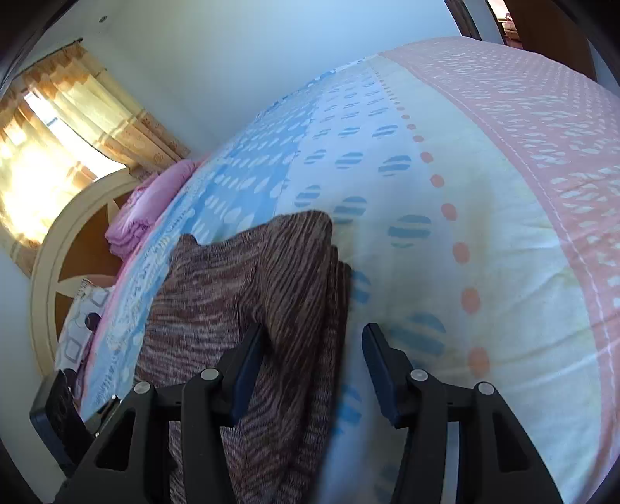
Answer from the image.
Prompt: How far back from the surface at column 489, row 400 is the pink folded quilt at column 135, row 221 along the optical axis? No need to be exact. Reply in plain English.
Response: The camera's distance to the pink folded quilt at column 135, row 221 is greater than its distance to the surface at column 489, row 400 by 75cm.

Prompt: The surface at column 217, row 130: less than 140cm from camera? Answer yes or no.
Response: No

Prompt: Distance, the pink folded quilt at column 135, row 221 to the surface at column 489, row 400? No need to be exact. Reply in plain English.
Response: The pink folded quilt at column 135, row 221 and the surface at column 489, row 400 are 113cm apart.

